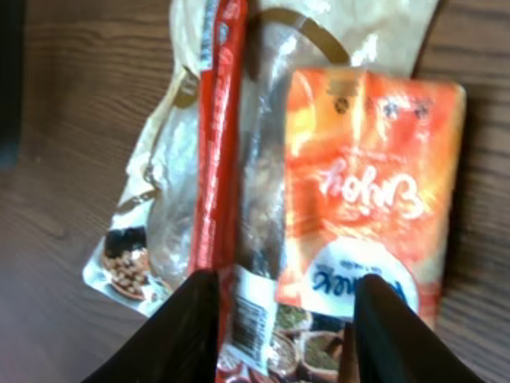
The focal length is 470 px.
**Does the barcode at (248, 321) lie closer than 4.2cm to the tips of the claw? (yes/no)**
No

